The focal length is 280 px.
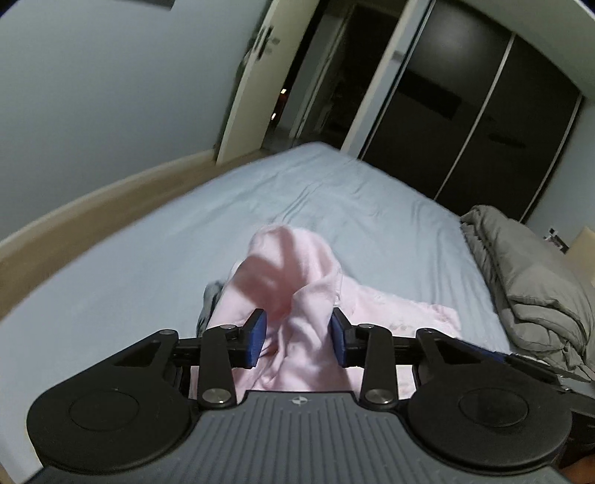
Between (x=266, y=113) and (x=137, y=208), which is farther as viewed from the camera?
(x=266, y=113)

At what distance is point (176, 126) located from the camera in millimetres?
1373

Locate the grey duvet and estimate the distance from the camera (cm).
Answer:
(528,268), 68.5 cm

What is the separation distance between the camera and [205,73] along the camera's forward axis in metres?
1.297

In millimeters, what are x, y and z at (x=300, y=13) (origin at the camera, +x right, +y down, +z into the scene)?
(14, -1809, 1584)

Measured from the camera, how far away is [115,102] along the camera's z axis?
889 millimetres

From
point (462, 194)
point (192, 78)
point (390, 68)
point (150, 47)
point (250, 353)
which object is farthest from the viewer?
point (462, 194)

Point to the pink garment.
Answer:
(294,283)

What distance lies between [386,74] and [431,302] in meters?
2.086

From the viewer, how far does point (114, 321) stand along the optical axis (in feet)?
0.940

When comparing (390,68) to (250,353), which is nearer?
(250,353)

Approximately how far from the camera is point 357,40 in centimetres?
282.3

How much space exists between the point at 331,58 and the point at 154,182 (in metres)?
2.769

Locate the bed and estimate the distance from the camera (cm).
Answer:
(335, 209), 79.7 cm

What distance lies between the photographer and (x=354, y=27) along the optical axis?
2.698m

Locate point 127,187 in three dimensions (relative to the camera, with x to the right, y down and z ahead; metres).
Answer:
(-0.920, -0.321, 1.269)

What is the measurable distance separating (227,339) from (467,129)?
2.592 metres

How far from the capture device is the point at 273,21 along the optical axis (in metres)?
1.374

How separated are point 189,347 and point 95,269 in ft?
1.171

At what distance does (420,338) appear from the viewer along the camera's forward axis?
0.087 m
